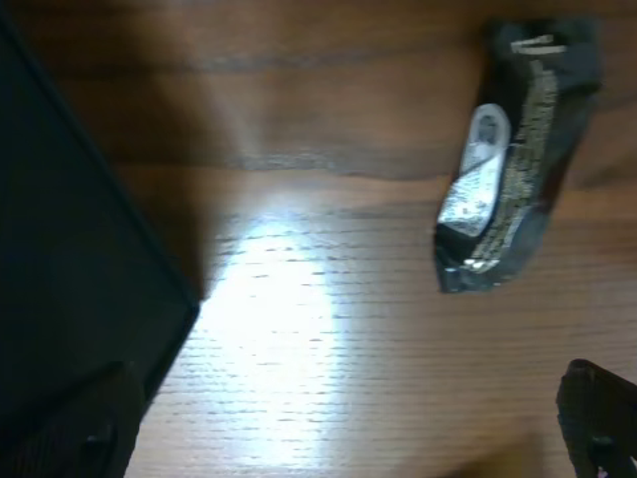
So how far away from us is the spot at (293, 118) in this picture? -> Roughly 13.2 cm from the viewpoint.
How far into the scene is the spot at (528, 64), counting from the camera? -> 10.4 cm.
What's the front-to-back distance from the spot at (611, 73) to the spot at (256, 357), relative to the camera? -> Estimated 5.2 cm.
